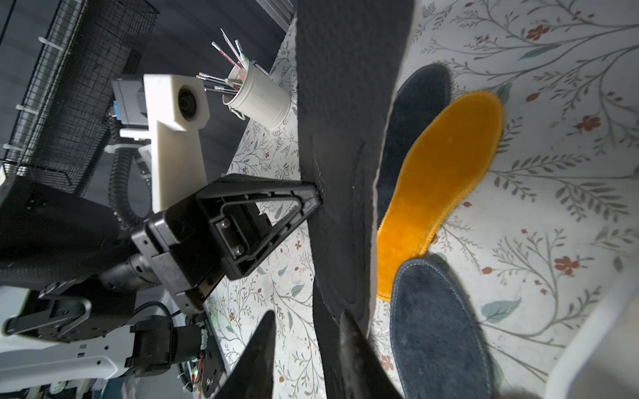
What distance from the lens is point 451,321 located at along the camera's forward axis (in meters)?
0.21

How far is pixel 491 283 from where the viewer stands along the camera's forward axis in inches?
8.01

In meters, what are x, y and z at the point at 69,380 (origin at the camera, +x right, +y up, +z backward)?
(-0.341, -0.246, -0.318)

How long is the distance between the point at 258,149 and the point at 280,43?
1.049 ft

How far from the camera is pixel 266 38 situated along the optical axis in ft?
2.16

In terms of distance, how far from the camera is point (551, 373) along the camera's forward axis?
16.8 cm

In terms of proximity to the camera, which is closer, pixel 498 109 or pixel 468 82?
pixel 498 109

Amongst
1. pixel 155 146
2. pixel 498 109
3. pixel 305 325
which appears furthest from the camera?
pixel 305 325

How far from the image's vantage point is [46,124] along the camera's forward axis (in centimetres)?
43.4

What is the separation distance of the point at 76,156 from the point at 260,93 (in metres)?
0.41

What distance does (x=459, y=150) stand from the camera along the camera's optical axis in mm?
239

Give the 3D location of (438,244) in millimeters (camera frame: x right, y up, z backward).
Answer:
(138, -49, -240)

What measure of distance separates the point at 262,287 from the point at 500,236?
1.175 feet

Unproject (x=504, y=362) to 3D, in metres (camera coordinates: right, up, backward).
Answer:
(0.162, -0.129, -0.185)

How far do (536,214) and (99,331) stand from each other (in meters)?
0.39

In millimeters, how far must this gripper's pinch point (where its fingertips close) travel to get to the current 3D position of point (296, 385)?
297

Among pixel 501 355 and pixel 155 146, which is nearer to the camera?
pixel 155 146

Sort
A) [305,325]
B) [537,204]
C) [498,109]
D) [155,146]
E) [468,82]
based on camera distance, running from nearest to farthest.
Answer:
[155,146] < [537,204] < [498,109] < [468,82] < [305,325]

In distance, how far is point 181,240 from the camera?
13.1 centimetres

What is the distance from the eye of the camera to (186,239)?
0.14 m

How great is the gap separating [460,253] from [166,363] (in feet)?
1.67

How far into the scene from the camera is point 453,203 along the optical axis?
0.760 ft

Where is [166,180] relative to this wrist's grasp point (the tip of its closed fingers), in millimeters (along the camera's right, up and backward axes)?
(-91, 60, -47)

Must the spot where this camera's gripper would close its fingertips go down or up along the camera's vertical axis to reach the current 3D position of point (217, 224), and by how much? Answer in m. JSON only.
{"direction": "up", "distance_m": 0.033}

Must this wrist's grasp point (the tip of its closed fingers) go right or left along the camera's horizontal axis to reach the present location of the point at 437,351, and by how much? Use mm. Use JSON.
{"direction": "right", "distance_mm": 119}

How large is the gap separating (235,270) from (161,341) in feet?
1.28

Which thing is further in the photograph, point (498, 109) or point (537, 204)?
point (498, 109)
